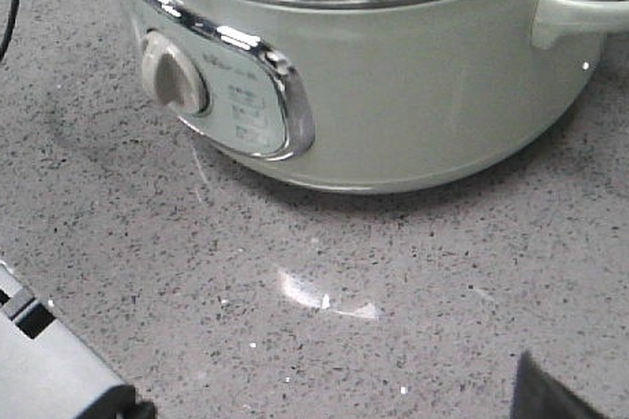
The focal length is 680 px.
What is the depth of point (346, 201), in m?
0.361
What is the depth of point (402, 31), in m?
0.245
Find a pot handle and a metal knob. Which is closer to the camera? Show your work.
Pot handle: at (563, 13), depth ≈ 25.2 cm
Metal knob: at (173, 82), depth ≈ 29.7 cm
Depths: 25.2 < 29.7
Closer: pot handle
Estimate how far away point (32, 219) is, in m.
0.373
